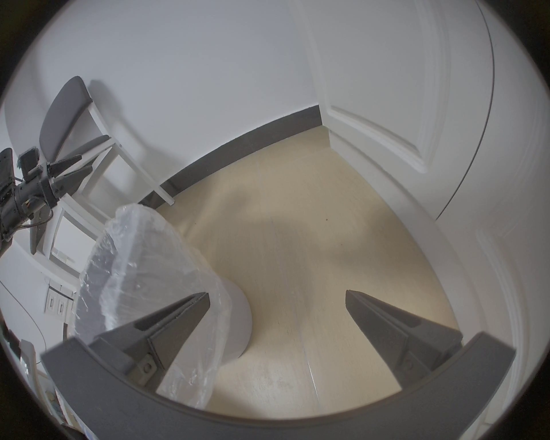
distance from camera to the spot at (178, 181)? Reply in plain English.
From the viewpoint of this photo, the spot at (178, 181) is 63.2cm away.
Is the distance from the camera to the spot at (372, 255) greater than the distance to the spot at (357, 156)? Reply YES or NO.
NO.
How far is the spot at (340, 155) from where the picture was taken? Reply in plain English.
From the viewpoint of this photo, the spot at (340, 155) is 42.1cm away.
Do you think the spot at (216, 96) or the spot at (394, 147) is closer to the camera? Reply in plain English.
Out of the spot at (216, 96) and the spot at (394, 147), closest to the camera is the spot at (394, 147).
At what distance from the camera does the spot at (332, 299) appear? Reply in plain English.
The distance between the camera and the spot at (332, 299) comes out to 22.6cm.
